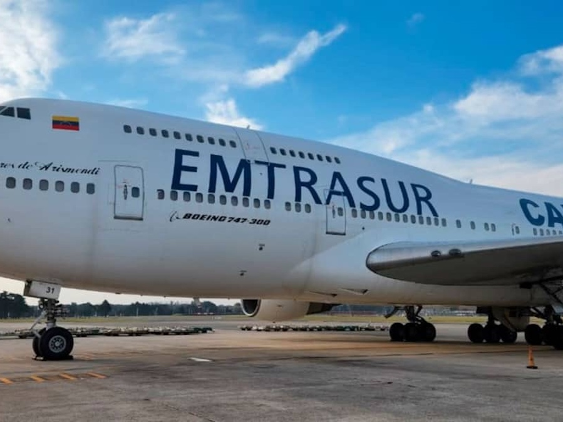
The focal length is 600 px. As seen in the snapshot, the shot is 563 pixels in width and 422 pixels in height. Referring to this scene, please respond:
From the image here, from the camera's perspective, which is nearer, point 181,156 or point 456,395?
point 456,395

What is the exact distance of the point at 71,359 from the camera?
10.5 meters

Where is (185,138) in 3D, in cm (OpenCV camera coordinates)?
(-187, -141, 1151)

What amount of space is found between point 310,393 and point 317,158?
738 cm

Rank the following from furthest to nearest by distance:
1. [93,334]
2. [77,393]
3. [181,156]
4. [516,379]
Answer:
[93,334], [181,156], [516,379], [77,393]

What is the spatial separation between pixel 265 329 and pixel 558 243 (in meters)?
18.9

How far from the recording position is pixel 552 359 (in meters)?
12.3

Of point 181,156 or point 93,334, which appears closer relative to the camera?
point 181,156

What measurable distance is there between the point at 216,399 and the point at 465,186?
39.5 ft

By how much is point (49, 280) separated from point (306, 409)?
6.15 m

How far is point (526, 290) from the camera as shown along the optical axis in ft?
54.2

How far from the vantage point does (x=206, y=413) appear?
217 inches

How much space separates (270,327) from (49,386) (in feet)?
81.7

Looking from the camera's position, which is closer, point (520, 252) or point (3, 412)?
point (3, 412)

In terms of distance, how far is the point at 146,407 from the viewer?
5.79 meters

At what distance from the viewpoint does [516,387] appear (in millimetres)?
7557

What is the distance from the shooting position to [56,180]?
32.1 ft

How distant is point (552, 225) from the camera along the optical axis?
57.9 ft

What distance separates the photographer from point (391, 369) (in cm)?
970

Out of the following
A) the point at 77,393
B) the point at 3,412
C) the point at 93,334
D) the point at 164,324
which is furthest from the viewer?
the point at 164,324

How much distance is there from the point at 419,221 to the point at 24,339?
578 inches

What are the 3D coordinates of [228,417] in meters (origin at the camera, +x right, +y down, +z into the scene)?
(-0.47, 1.85, 5.33)

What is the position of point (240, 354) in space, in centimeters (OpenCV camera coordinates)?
(-89, 309, 1278)
